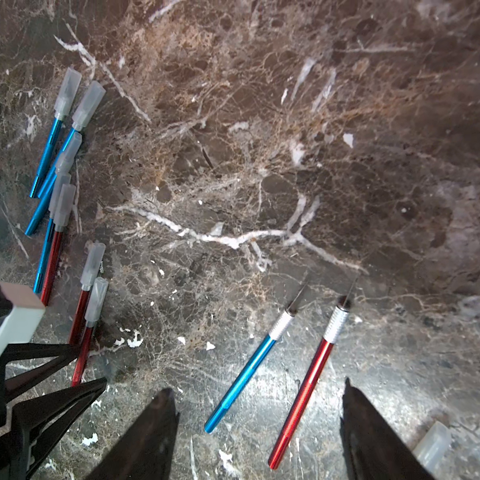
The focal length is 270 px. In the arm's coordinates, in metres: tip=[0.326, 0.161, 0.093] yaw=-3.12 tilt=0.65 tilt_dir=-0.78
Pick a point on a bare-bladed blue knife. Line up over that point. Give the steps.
Bare-bladed blue knife: pixel (241, 378)
Where the gripper would land: (319, 333)
Offset right in the image ≈ -0.053 m
Offset up in the image ≈ -0.037 m
Image right, in the arm's axes = (cos(yaw), sin(yaw)) = (cos(-3.12), sin(-3.12)) = (-1.000, -0.022)
Image up, in the arm's axes = (-sin(yaw), cos(yaw)) = (0.022, -1.000)
Move = offset right × image right + offset up × image up = -0.053 × (-1.000, -0.022) + (-0.037) × (0.022, -1.000) = (0.052, 0.038) m
New position = tip + move = (0.326, 0.161) + (0.052, 0.038) = (0.378, 0.199) m
Length of the move = √(0.052² + 0.038²) = 0.064 m
Lined up before moving (within 0.02 m)? 0.064 ≥ 0.02, so no
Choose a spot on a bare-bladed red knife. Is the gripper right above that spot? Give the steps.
Bare-bladed red knife: pixel (308, 382)
Where the gripper would land: (319, 333)
Offset right in the image ≈ -0.005 m
Offset up in the image ≈ -0.028 m
Image right, in the arm's axes = (cos(yaw), sin(yaw)) = (cos(-3.12), sin(-3.12)) = (-1.000, -0.022)
Image up, in the arm's axes = (-sin(yaw), cos(yaw)) = (0.022, -1.000)
Move = offset right × image right + offset up × image up = -0.005 × (-1.000, -0.022) + (-0.028) × (0.022, -1.000) = (0.004, 0.028) m
New position = tip + move = (0.326, 0.161) + (0.004, 0.028) = (0.330, 0.189) m
Length of the move = √(0.004² + 0.028²) = 0.028 m
Lined up (within 0.02 m)? 0.028 ≥ 0.02, so no
